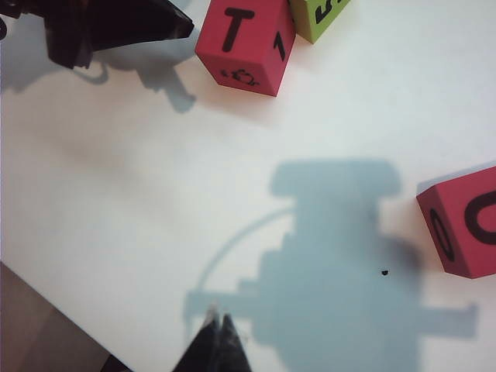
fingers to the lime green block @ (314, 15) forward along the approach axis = 0.201 metres
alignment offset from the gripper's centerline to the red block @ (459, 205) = right: 0.111 metres, down: 0.021 metres
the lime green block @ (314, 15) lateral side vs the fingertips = right
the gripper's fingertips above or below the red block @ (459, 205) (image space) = below
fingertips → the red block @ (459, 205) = 0.143 metres
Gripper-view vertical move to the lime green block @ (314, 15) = up
